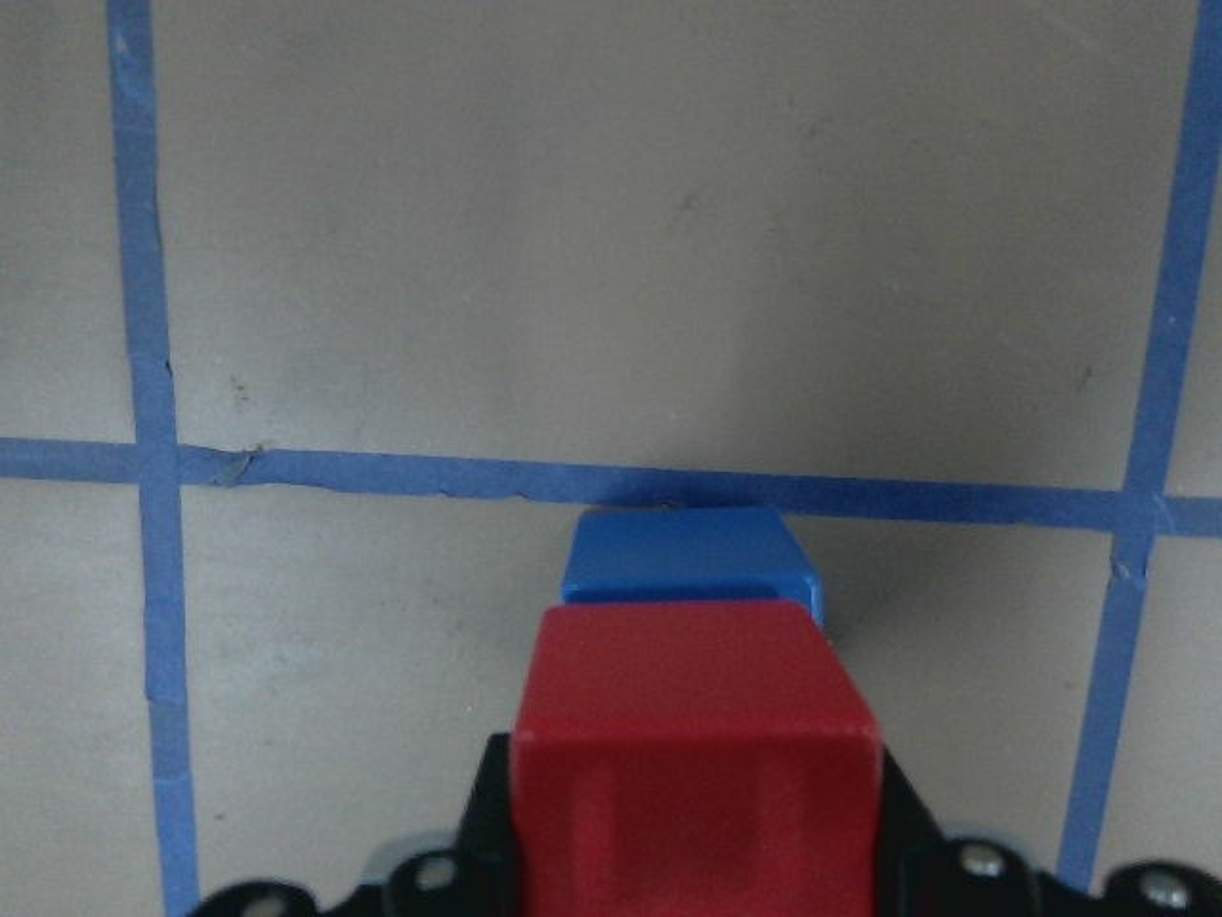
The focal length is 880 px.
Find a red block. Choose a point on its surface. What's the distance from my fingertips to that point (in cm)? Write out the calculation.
Where the fingertips would meet: pixel (682, 784), depth ≈ 16.0 cm
Red block: pixel (697, 753), depth ≈ 11.8 cm
Ahead = object depth - fingertip depth = 11.8 - 16.0 = -4.2 cm
Right of the fingertips ≈ -0.1 cm
Down from the fingertips ≈ -2.0 cm
Distance = √(ahead² + right² + down²) = √((-4.2)² + (-0.1)² + (-2.0)²) = 4.7 cm
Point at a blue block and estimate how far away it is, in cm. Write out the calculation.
Position in the image: (655, 554)
Edges: (573, 548), (813, 567)
Span in pixels = √((813 - 573)² + (567 - 548)²) = 241 px
True span ≈ 5.0 cm
Distance from the camera = focal length · true span / span in pixels = 880 · 5.0 / 241 = 18.3 cm
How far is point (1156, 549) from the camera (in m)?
0.22
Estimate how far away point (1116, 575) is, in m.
0.22
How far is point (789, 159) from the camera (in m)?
0.20
